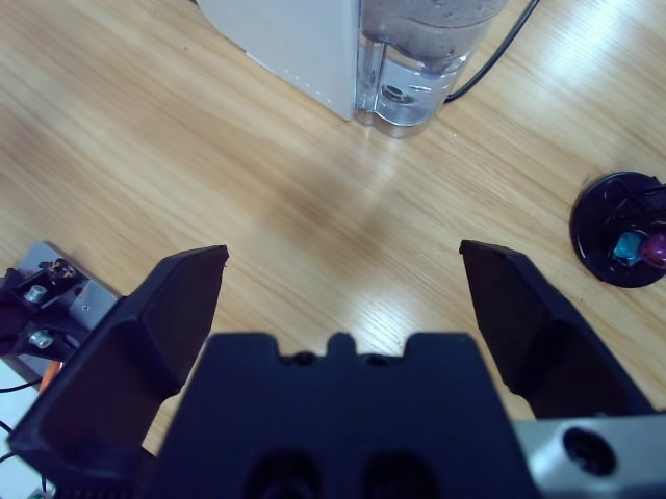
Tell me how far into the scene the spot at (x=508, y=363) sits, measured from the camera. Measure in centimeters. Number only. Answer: 8.7
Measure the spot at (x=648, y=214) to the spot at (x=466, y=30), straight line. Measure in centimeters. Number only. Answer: 24.0
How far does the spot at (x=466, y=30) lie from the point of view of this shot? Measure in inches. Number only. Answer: 6.4
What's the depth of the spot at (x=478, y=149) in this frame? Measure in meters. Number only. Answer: 0.301
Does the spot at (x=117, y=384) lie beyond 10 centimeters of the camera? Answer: No.
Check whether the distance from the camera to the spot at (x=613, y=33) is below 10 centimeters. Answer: No.
